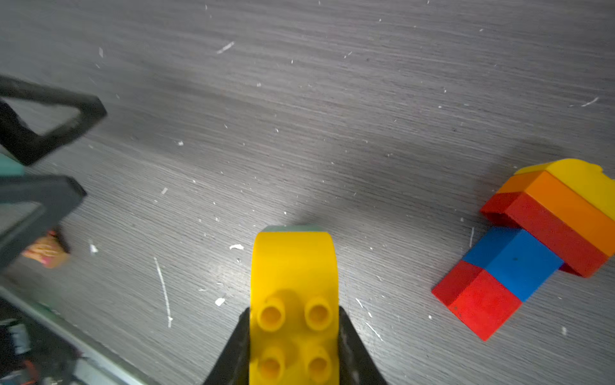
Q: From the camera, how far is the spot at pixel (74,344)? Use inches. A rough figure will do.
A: 11 inches
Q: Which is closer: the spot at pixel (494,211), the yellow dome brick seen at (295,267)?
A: the yellow dome brick seen at (295,267)
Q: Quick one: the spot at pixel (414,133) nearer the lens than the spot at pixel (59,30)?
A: yep
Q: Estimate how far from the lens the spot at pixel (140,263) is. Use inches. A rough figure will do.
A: 10 inches
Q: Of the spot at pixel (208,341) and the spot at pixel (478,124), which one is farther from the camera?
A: the spot at pixel (208,341)
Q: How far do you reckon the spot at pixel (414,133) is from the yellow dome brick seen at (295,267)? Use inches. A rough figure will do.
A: 7 inches
